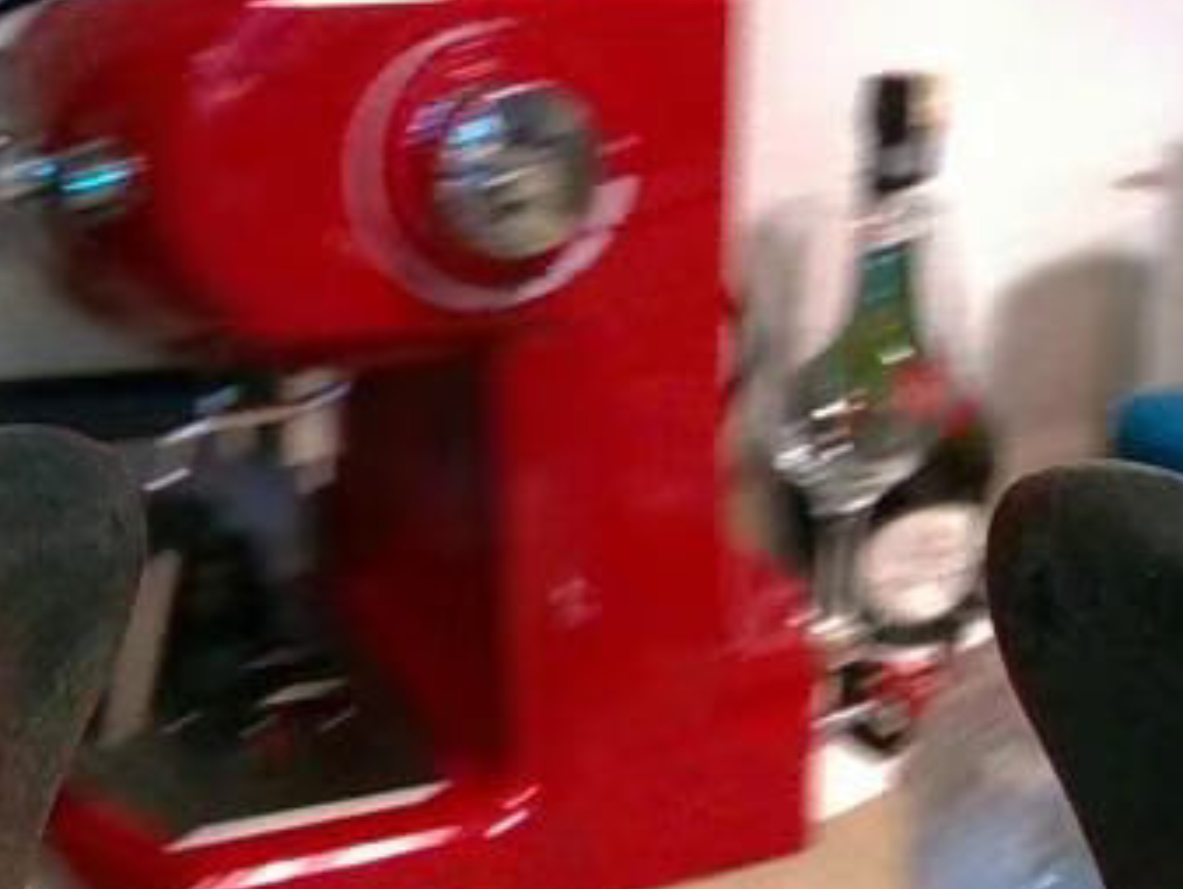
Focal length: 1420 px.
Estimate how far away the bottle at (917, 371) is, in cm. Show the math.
Real span ≈ 23.7 cm
Endpoints: (910, 74), (925, 651)
Span in the image = √((925 - 910)² + (651 - 74)²) = 577 px
Depth = focal length · real span / span in the image = 1420 · 23.7 / 577 = 58.3 cm
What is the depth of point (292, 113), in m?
0.350
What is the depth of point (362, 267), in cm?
36.5
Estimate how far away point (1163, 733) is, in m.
0.080
